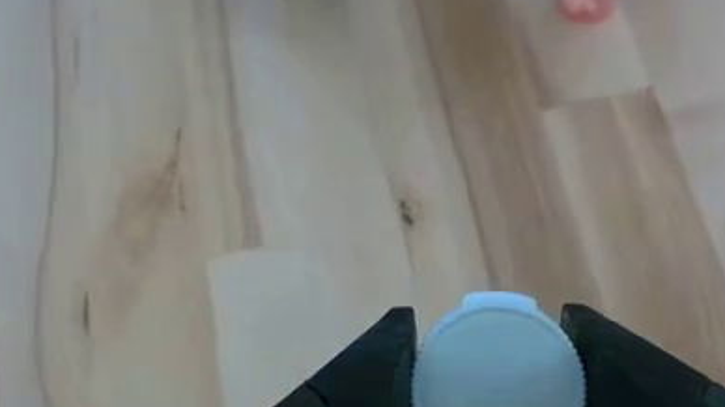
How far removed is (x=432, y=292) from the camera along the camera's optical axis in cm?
20.8

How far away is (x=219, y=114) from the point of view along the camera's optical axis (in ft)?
0.80

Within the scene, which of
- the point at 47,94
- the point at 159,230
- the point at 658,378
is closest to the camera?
the point at 658,378

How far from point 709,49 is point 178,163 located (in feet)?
0.68

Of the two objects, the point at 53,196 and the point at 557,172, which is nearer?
the point at 557,172

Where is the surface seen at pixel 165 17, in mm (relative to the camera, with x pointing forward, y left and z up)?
(262, 80, 76)

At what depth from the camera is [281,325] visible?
212 millimetres

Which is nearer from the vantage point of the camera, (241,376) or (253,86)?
(241,376)

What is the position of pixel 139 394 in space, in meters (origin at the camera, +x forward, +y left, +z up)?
(0.211, 0.075, -0.065)

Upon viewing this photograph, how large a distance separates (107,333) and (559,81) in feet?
0.62

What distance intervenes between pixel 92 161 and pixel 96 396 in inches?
3.47

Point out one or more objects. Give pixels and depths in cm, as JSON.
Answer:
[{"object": "pale bottle", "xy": [499, 387], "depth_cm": 8.8}]

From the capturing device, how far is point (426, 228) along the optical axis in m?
0.22

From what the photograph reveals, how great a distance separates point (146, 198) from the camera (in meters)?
0.23

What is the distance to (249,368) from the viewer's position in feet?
0.68

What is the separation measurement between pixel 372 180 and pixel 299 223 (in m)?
0.03

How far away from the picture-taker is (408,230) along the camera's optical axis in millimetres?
216

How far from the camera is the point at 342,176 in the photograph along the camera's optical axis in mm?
227
